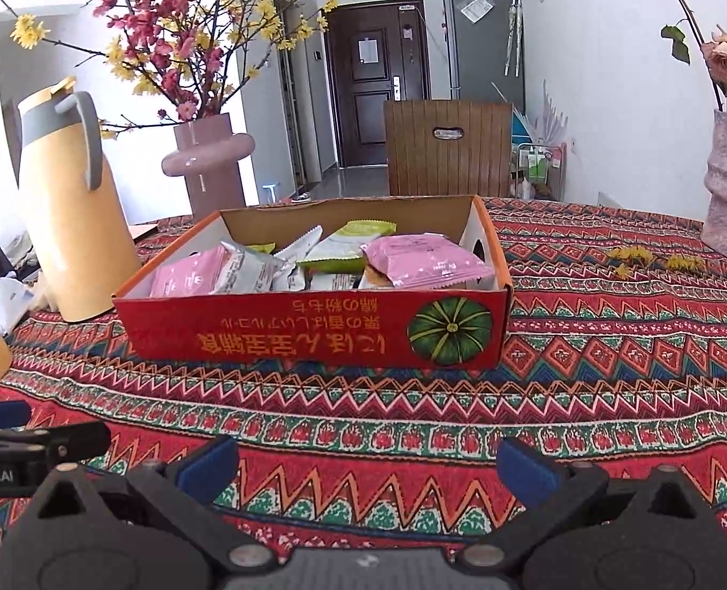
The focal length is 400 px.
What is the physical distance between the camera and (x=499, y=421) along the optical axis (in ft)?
0.768

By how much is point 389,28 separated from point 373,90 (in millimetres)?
822

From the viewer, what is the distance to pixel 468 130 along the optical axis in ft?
3.596

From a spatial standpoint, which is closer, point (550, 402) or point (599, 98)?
point (550, 402)

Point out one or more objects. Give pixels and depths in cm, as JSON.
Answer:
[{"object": "wooden chair", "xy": [448, 148], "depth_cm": 112.7}, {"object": "red cardboard box", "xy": [272, 335], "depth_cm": 28.6}]

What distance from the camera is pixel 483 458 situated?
21.0 centimetres

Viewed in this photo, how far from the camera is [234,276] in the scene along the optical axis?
29.7 centimetres

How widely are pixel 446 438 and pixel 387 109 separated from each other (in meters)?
1.136

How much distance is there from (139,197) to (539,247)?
3244 mm

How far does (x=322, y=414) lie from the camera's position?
0.255 metres

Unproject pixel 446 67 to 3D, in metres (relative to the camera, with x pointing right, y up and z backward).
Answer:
(0.890, 2.552, -3.817)

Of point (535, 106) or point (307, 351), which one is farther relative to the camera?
point (535, 106)

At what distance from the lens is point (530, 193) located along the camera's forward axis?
184.2 cm

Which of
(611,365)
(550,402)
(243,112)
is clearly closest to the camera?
(550,402)

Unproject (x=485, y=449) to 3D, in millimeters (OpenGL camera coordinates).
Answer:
(73, -91, -216)

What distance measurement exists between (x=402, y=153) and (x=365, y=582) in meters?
1.226

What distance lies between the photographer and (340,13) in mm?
3746

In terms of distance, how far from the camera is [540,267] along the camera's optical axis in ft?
1.367
